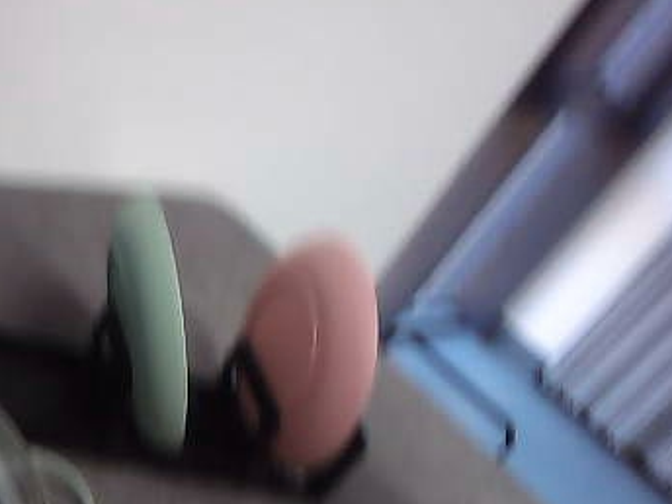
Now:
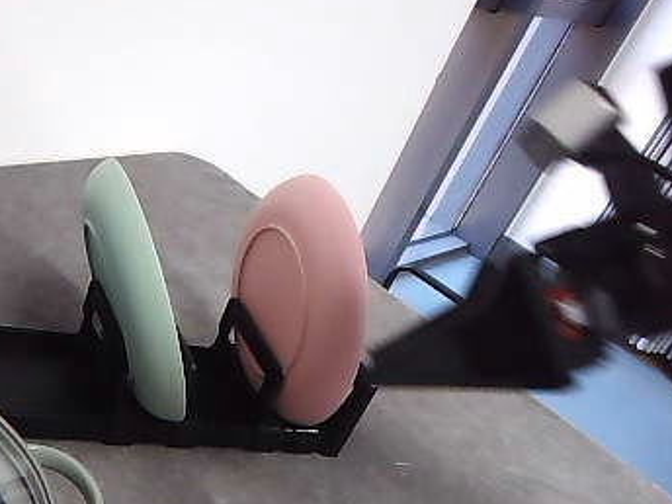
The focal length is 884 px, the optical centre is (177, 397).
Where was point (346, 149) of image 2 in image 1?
[365, 208]
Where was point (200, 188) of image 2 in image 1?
[219, 225]
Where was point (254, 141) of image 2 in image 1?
[278, 188]
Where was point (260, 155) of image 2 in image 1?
[281, 201]
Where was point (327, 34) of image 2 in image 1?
[362, 95]
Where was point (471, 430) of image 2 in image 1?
[452, 499]
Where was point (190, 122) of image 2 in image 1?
[218, 160]
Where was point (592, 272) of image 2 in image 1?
moved
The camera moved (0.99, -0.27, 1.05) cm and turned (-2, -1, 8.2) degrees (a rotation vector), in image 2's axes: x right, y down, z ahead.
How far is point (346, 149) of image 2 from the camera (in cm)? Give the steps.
In image 1: (365, 208)
Lens distortion: small
Without the rotation = (365, 208) rotated by (2, 1, -8.2) degrees = (351, 148)
Shift in x = 351 − 346 = 5 px, too small to triangulate
Depth ≈ 157.9 cm
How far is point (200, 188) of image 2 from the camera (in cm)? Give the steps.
In image 1: (219, 225)
Lens distortion: small
Without the rotation = (219, 225) rotated by (2, 1, -8.2) degrees = (207, 187)
Shift in x = 207 − 200 = 7 px, too small to triangulate
Depth ≈ 114.1 cm
